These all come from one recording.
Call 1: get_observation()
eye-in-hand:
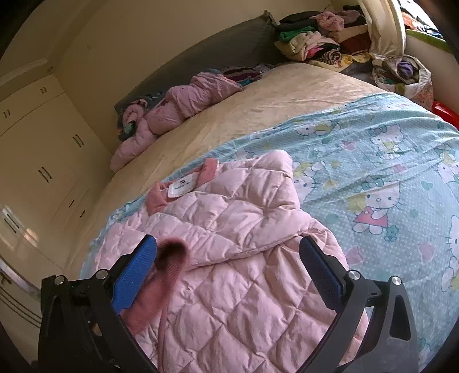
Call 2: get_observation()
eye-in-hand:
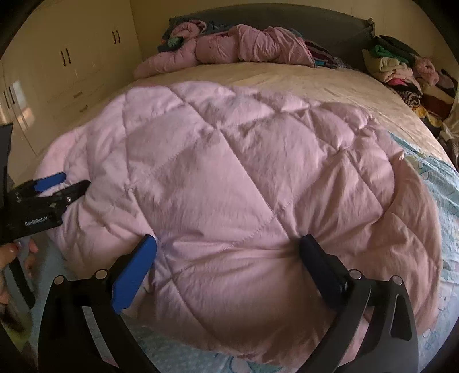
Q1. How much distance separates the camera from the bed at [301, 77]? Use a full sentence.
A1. Looking through the camera, the bed at [301, 77] is about 560mm away.

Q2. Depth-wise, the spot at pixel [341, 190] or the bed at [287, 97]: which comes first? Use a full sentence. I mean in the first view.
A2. Of the spot at pixel [341, 190] and the bed at [287, 97], the lower depth value goes to the spot at pixel [341, 190].

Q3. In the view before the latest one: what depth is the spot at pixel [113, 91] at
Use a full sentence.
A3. The distance between the lens and the spot at pixel [113, 91] is 1754mm.

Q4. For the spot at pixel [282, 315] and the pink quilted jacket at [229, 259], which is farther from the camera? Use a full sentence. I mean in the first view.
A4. Between the spot at pixel [282, 315] and the pink quilted jacket at [229, 259], the greater distance from the camera belongs to the pink quilted jacket at [229, 259].

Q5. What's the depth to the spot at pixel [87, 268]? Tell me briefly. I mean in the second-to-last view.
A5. The depth of the spot at pixel [87, 268] is 497mm.

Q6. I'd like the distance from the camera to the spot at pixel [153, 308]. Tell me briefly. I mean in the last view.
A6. The spot at pixel [153, 308] sits 81mm from the camera.

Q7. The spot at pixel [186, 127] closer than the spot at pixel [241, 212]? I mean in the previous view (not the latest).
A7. Nope.

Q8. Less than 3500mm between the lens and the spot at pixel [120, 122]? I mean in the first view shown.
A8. Yep.

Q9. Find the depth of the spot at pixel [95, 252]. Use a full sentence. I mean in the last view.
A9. The camera is separated from the spot at pixel [95, 252] by 86mm.

